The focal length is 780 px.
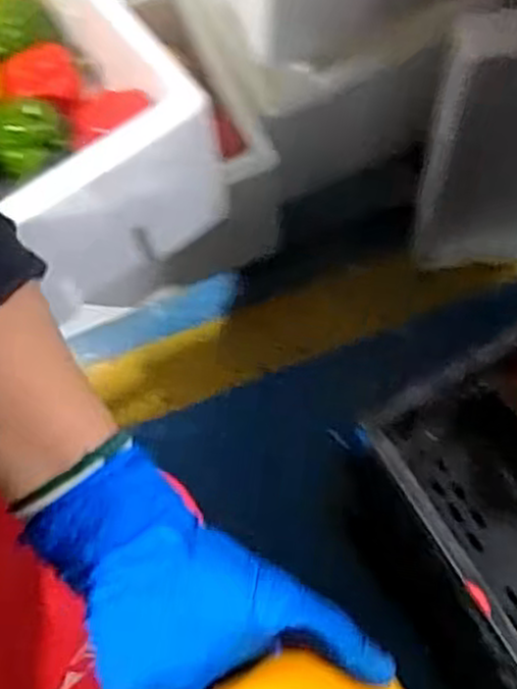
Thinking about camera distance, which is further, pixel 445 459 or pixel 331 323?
pixel 331 323

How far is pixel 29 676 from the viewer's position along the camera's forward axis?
1.474ft

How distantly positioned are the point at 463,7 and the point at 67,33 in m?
0.506

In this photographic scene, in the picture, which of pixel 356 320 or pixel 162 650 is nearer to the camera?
pixel 162 650

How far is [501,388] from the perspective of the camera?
3.025ft

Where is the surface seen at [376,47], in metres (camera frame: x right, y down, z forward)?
(0.158, -0.391, 1.045)

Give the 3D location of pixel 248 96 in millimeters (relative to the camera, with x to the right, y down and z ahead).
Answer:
(-12, -334, 1083)

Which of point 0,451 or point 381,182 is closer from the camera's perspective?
point 0,451

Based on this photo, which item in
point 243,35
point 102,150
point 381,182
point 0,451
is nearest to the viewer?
point 0,451

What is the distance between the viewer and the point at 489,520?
0.894 m

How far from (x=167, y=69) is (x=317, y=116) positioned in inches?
16.92

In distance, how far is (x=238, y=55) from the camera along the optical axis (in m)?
1.062

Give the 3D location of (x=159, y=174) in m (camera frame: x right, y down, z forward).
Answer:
(-0.106, -0.183, 0.871)

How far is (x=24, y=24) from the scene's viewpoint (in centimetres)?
107.1

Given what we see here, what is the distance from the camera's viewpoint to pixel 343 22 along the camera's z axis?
3.356 feet

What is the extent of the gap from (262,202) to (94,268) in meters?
0.455

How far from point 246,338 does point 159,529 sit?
3.378 feet

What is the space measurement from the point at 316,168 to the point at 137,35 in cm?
47.6

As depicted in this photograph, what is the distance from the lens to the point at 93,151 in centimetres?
80.4

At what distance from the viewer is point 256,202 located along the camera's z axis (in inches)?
51.82

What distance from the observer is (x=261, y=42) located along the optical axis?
41.26 inches

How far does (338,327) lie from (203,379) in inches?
9.81

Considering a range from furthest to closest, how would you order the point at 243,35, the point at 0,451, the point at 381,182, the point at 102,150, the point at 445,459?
1. the point at 381,182
2. the point at 243,35
3. the point at 445,459
4. the point at 102,150
5. the point at 0,451
